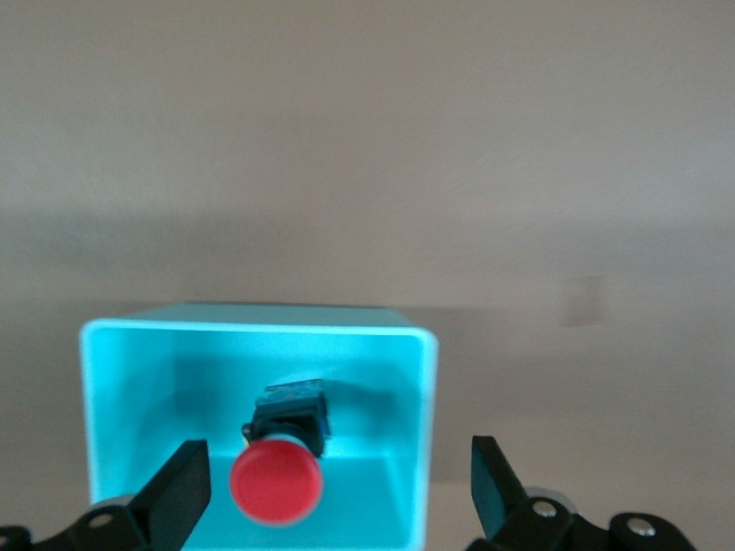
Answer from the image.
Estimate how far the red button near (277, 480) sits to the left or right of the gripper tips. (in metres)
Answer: Left: 0.028 m.
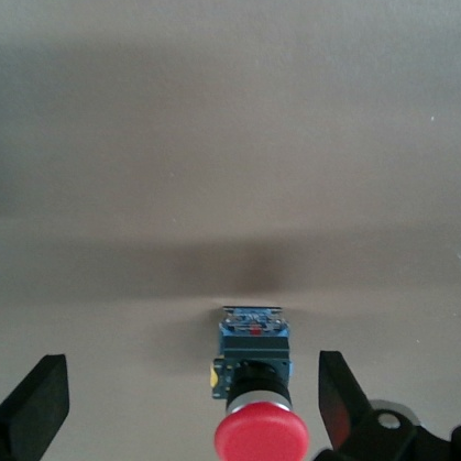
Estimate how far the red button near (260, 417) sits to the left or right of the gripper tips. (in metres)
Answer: Right: 0.025 m.
